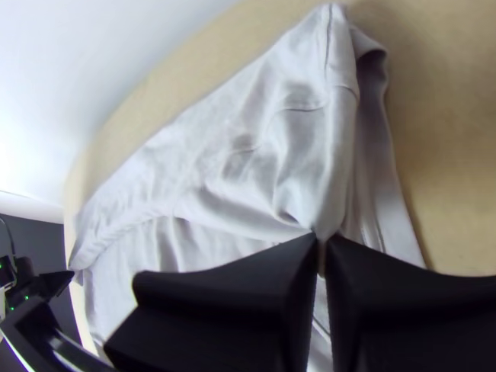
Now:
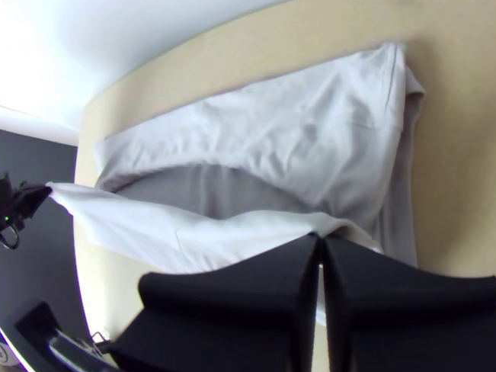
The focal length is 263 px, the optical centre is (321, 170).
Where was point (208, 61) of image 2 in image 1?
[150, 103]
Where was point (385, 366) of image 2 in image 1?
on the gripper
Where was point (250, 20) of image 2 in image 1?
[185, 48]
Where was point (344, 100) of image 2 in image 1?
[278, 90]
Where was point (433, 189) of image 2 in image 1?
[438, 184]
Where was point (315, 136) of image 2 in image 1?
[251, 149]
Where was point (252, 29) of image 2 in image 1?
[187, 56]
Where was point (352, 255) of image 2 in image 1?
on the gripper
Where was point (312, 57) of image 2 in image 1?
[245, 62]
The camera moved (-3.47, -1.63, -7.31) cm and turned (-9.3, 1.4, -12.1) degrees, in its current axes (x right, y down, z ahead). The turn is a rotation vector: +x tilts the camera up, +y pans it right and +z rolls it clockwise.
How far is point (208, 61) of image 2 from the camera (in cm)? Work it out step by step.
Same point in image 1: (150, 103)
Lens distortion: too large to triangulate
Depth by eye ≈ 31.3 cm
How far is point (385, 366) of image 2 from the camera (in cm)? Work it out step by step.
Same point in image 1: it moves with the camera, so can't triangulate
Depth by eye ≈ 2.9 cm
